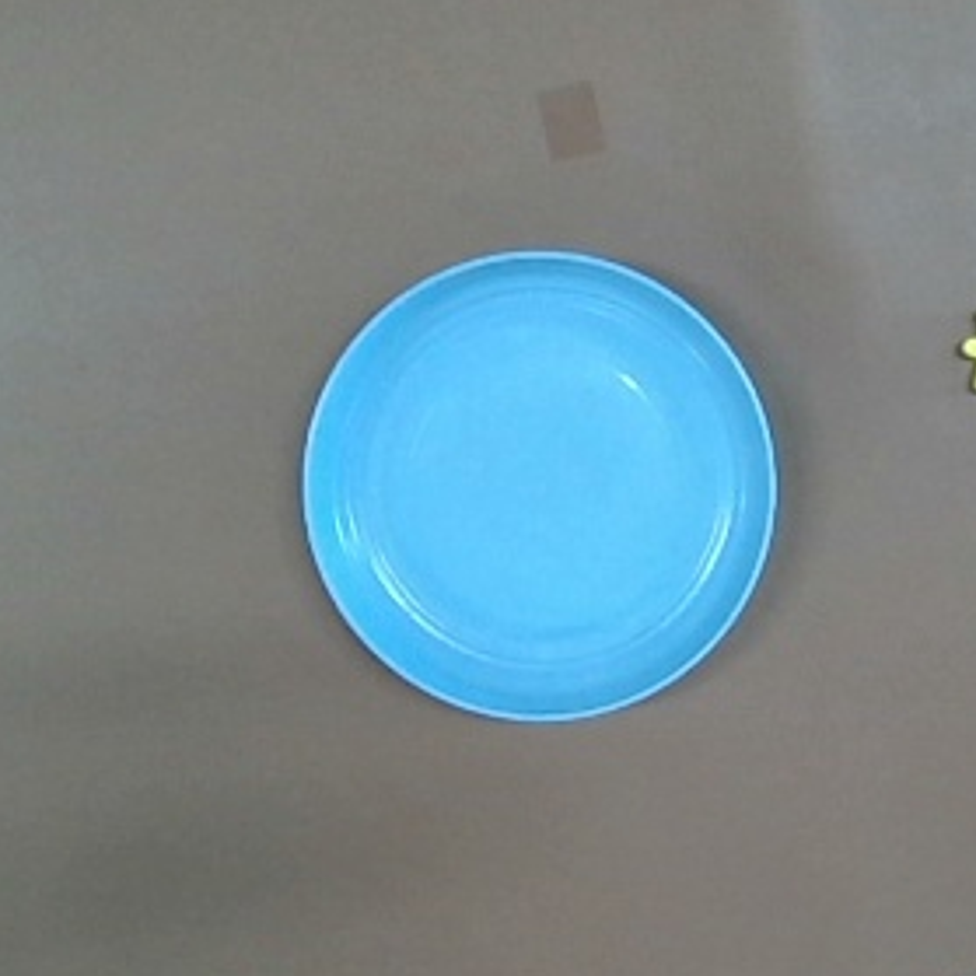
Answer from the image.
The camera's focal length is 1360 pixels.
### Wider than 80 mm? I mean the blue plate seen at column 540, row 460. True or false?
True.

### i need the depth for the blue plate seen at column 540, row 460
58.7 cm.

